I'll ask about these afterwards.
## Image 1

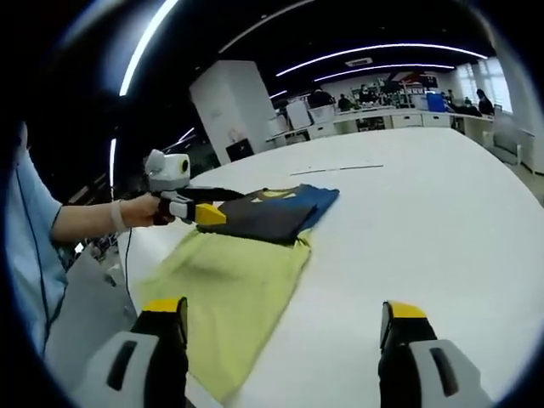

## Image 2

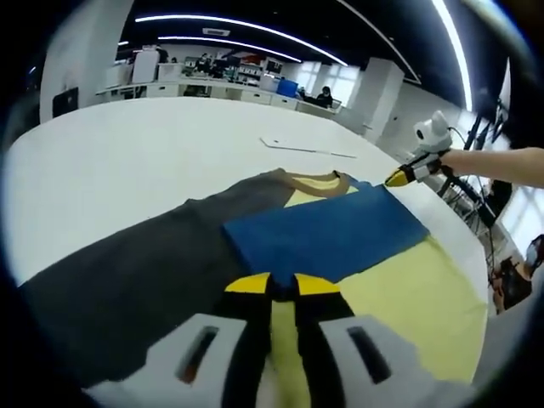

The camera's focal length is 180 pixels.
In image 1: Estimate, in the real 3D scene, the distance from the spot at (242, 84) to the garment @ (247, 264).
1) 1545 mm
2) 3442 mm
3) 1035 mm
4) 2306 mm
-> 2
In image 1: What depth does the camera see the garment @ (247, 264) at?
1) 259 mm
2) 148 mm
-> 1
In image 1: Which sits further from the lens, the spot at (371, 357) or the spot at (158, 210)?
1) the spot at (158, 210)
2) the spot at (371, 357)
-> 1
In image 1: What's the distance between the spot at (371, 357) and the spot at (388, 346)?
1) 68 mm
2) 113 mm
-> 1
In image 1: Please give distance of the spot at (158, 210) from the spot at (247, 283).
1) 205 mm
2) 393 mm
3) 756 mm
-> 1
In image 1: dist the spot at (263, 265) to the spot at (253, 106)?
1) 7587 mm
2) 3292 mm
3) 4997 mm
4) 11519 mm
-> 2
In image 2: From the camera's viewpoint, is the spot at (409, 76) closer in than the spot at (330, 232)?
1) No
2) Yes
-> 1
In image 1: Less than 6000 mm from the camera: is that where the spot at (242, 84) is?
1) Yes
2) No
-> 1
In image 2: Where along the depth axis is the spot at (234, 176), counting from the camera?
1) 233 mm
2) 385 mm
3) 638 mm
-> 1
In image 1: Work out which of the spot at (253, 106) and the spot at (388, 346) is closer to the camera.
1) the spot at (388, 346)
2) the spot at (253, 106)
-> 1
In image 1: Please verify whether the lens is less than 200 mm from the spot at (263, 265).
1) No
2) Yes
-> 1
